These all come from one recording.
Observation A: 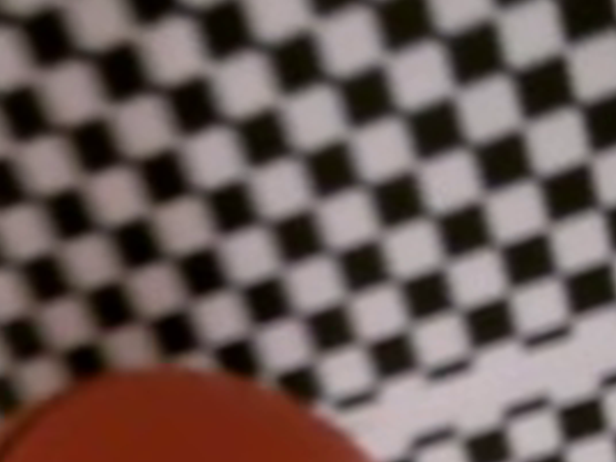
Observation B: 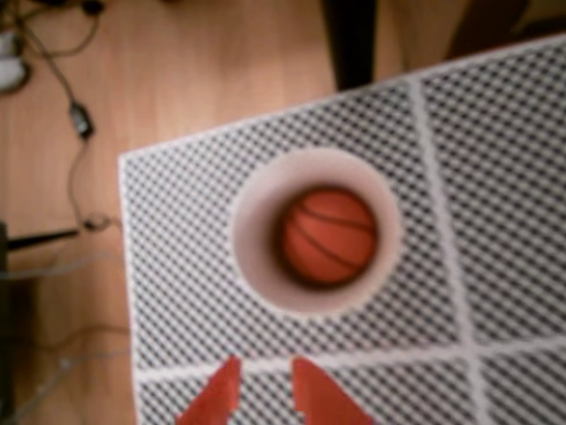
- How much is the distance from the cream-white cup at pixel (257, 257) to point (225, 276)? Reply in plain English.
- The 3D distance between the cream-white cup at pixel (257, 257) and point (225, 276) comes to 0.096 m.
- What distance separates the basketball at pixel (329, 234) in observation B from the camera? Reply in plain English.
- From where the picture was taken, the basketball at pixel (329, 234) in observation B is about 0.193 m away.
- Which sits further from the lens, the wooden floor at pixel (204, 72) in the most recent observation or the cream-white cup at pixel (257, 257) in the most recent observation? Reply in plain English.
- Seen from the camera, of the cream-white cup at pixel (257, 257) in the most recent observation and the wooden floor at pixel (204, 72) in the most recent observation the further one is the wooden floor.
